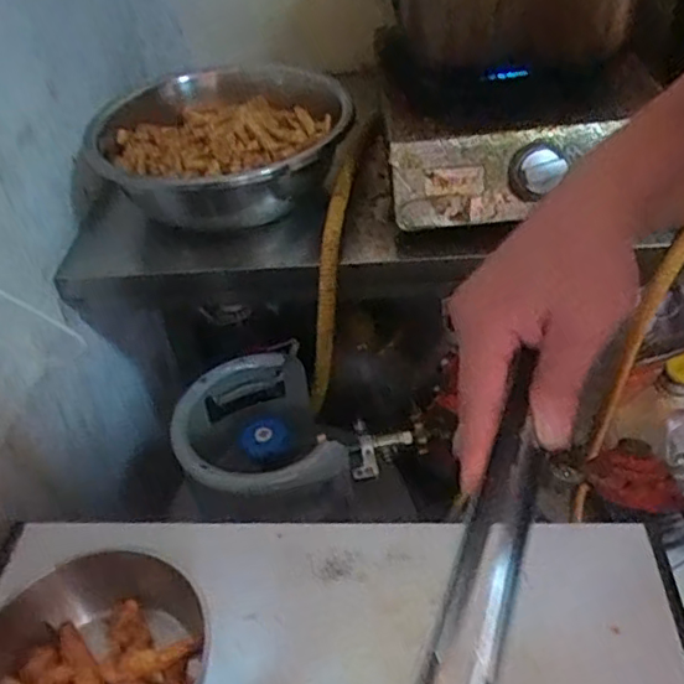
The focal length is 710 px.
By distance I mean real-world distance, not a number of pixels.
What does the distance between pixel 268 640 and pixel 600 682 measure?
0.23m

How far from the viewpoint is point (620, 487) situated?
67.7cm

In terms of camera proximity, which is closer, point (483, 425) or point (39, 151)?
point (483, 425)

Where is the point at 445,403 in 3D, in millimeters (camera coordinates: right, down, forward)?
(119, 70, 820)

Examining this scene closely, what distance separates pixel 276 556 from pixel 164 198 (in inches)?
14.18

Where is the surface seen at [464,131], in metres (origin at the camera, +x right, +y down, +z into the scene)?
(0.123, -0.212, 0.721)

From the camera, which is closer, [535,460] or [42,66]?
[535,460]

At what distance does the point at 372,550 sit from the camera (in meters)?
0.57

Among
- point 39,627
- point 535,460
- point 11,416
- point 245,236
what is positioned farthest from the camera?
point 245,236

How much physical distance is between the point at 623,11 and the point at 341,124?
0.959ft

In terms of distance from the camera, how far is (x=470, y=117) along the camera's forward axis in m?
0.73

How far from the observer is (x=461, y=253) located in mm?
734

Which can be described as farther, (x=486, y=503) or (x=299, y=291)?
(x=299, y=291)

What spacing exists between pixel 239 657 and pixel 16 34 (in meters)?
0.65

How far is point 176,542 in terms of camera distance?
58.0 centimetres

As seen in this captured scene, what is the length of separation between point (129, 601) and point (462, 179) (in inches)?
19.25

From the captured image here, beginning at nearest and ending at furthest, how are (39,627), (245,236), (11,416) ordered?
(39,627), (11,416), (245,236)

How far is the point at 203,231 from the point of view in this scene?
75.6cm

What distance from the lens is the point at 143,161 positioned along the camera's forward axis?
791 millimetres

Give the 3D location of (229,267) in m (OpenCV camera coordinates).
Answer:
(-0.118, -0.079, 0.749)

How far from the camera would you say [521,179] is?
2.298 feet

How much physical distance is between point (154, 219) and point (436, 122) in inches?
12.27

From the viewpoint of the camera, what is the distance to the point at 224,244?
30.13 inches
